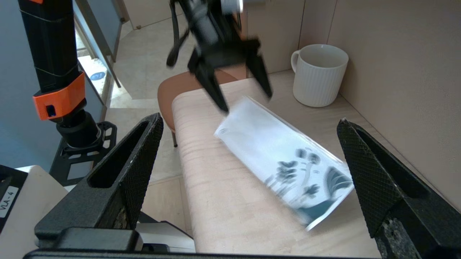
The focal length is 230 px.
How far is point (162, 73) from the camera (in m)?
2.064
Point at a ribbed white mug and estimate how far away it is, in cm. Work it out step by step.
Pixel: (318, 75)
Opposite edges: (305, 105), (324, 44)
Size in pixels = sqrt((324 - 305)^2 + (105 - 44)^2) = 64 px
True size: about 12.8 cm
Distance from the camera = focal length * true size / size in pixels = 230 * 12.8 / 64 = 46.0 cm
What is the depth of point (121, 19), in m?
2.871
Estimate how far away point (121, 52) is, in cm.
248.4
